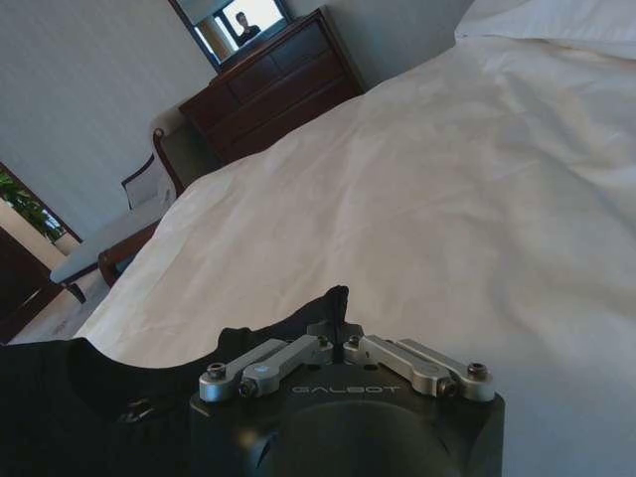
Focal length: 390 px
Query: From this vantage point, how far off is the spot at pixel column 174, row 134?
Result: about 269 centimetres
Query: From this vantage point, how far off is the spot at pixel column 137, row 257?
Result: about 101 centimetres
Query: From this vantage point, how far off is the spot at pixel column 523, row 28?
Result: about 66 centimetres
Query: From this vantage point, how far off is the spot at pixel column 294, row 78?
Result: about 249 centimetres
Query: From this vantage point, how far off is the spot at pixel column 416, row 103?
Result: about 74 centimetres
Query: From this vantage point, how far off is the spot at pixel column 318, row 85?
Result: about 250 centimetres
